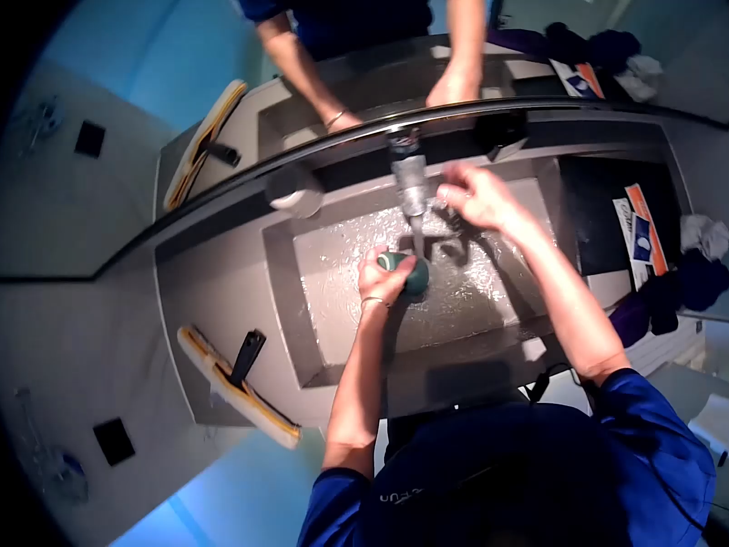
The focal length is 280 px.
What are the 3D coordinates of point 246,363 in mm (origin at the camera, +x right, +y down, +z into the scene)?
(-231, 168, 481)

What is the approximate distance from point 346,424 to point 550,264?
326 millimetres

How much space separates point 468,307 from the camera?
22.36 inches

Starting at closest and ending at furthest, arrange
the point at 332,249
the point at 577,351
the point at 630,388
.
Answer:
the point at 630,388
the point at 577,351
the point at 332,249

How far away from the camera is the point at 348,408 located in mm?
347

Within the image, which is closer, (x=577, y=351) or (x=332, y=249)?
(x=577, y=351)

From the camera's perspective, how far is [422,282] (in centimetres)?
51.0

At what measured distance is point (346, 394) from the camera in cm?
36.2

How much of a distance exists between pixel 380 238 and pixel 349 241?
7.2 centimetres

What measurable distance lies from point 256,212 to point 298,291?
0.233m

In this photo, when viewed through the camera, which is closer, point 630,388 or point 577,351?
point 630,388

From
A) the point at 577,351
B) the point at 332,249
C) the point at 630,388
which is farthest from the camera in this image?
the point at 332,249

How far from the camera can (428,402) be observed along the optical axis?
45.1 centimetres

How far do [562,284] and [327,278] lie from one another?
1.601 feet

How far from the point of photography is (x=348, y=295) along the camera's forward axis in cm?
62.4

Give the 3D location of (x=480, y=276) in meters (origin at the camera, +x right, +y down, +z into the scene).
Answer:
(0.250, 0.007, 0.566)

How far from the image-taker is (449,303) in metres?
0.578

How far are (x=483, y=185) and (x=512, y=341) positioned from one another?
400 millimetres

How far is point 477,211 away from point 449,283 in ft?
0.982

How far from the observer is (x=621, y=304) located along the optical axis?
14.76 inches

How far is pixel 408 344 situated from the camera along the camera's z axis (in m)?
0.587

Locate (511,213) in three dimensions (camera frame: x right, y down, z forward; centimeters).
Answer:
(16.6, -7.0, 28.2)

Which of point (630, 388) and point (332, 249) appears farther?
point (332, 249)
